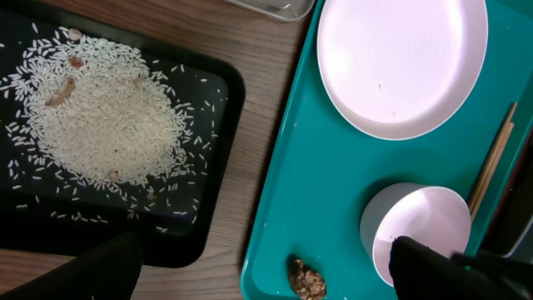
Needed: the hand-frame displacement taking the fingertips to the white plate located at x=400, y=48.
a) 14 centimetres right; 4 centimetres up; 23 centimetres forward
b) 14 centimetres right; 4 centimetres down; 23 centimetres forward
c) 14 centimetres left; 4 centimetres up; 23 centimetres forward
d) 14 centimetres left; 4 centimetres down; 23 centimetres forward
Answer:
a
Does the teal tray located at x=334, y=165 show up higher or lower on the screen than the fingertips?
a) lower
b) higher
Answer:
b
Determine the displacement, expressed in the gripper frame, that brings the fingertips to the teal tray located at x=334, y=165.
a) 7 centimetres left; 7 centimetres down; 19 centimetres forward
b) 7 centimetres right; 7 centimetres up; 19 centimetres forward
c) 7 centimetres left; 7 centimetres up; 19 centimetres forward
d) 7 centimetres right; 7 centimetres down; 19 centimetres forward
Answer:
d
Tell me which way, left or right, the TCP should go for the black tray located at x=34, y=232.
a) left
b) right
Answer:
a
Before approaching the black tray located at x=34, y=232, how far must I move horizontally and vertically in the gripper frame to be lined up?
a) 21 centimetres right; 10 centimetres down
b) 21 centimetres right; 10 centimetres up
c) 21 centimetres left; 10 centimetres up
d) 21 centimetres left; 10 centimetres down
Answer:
d
